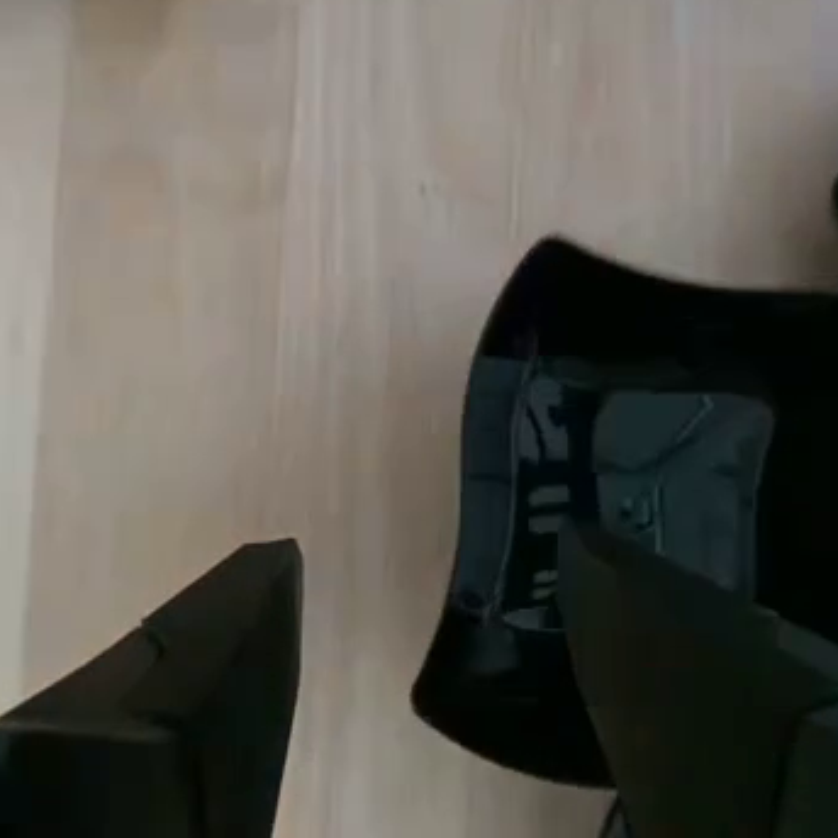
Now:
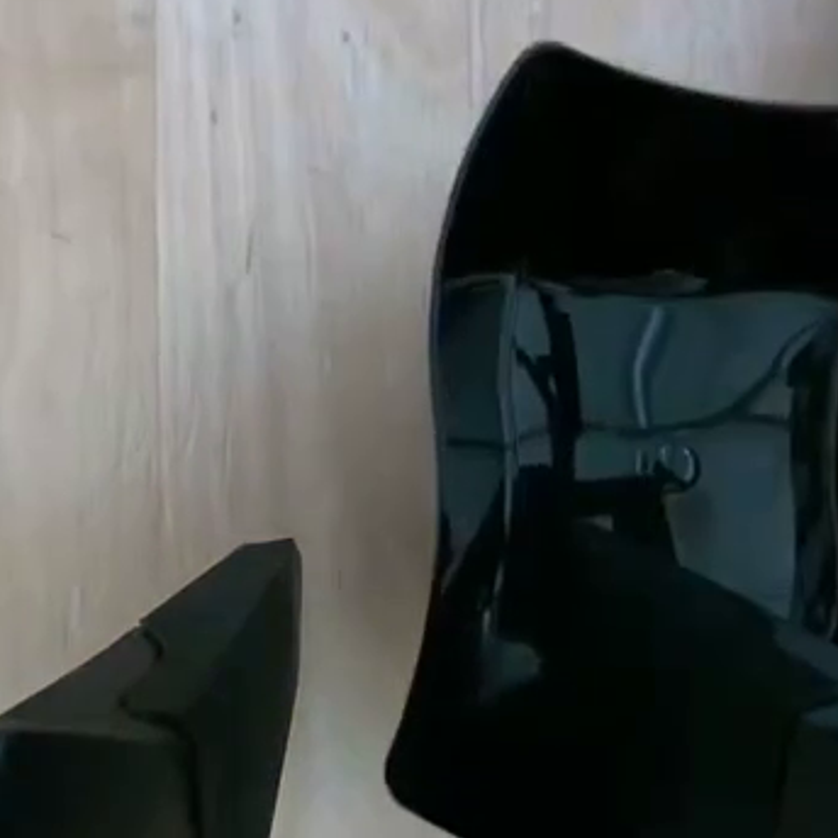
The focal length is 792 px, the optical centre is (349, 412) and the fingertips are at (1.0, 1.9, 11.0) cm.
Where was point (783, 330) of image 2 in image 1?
[717, 423]
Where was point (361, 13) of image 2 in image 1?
[434, 174]
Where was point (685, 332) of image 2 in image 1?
[647, 418]
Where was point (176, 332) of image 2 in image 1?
[286, 387]
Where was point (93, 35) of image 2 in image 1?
[244, 185]
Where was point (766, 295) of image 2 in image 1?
[710, 394]
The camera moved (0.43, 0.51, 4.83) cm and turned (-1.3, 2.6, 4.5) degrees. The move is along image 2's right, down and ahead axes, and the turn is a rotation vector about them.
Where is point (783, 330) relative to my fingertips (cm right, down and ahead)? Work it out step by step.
In image 1: (717, 423)
Lens distortion: small
With the camera's turn undone = (717, 423) rotated by (1.3, -2.6, -4.5) degrees = (673, 378)
Parallax in x = 673 - 783 = -110 px
Pixels from centre = 673 - 349 = 324 px
Depth = (focal length * move right - pixels from centre * move ahead) / parallax = (792 * 0.43 - 324 * 4.83) / (-110) = (340.56 - 1564.92) / (-110) = -1224.36 / (-110) = 11.1 cm
Right of the camera = (x - centre x) * depth / focal length = (783 - 349) * 11.1 / 792 = 6.1 cm
Down from the camera = (y - centre y) * depth / focal length = (330 - 412) * 11.1 / 792 = -1.1 cm
From the fingertips = (right, down, depth) - fingertips = (6.1, -1.1, 11.1) - (1.0, 1.9, 11.0) = (5.1, -3.0, 0.1) cm
Between the fingers? no
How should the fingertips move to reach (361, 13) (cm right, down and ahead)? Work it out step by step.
In image 1: (434, 174)
Lens distortion: small
With the camera's turn undone = (434, 174) rotated by (1.3, -2.6, -4.5) degrees = (379, 151)
Parallax in y = 151 - 13 = 138 px
Pixels from centre = 151 - 412 = -261 px
Depth = (focal length * move down - pixels from centre * move ahead) / parallax = (792 * 0.51 - (-261) * 4.83) / 138 = (403.92 - (-1260.63)) / 138 = 1664.55 / 138 = 12.1 cm
Right of the camera = (x - centre x) * depth / focal length = (361 - 349) * 12.1 / 792 = 0.2 cm
Down from the camera = (y - centre y) * depth / focal length = (13 - 412) * 12.1 / 792 = -6.1 cm
From the fingertips = (right, down, depth) - fingertips = (0.2, -6.1, 12.1) - (1.0, 1.9, 11.0) = (-0.8, -8.0, 1.1) cm
Between the fingers? no
